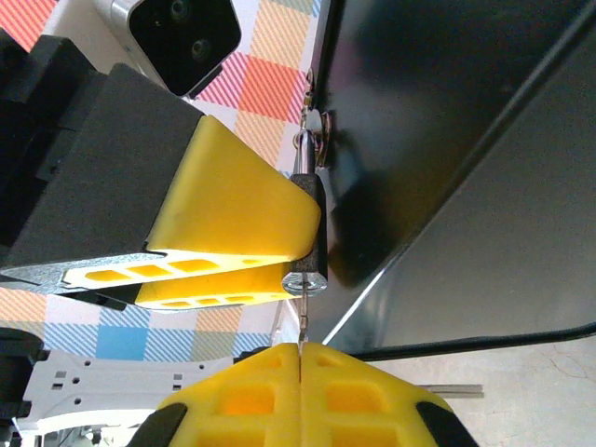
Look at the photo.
Along the viewing direction, how far away is the spot at [283, 386]? Answer in centimetres.
Answer: 7 centimeters
Along the viewing direction, how far away is the spot at [179, 329]? Answer in centimetres.
Answer: 72 centimeters
Along the viewing direction, how far away is the spot at [54, 134]? Answer in centimetres.
Answer: 9 centimeters
Along the viewing direction, how far away is the spot at [47, 399]? Answer in centimetres.
Answer: 32 centimeters
Along the viewing direction, how far away is the spot at [143, 168]? Answer in centimetres.
Answer: 8 centimeters
Along the viewing direction, how far away is the spot at [255, 148]? Answer in centimetres.
Answer: 65 centimeters
